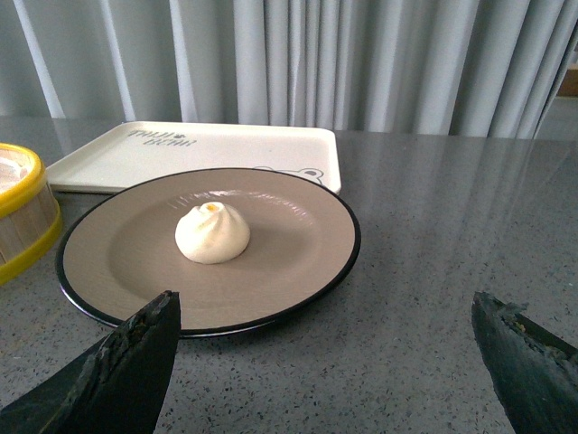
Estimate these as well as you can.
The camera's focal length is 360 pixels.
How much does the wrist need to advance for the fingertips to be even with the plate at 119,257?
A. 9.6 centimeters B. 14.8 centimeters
B
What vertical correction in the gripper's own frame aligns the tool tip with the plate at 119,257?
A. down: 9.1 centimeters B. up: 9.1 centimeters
A
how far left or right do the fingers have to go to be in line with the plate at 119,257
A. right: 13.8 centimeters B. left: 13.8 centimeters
B
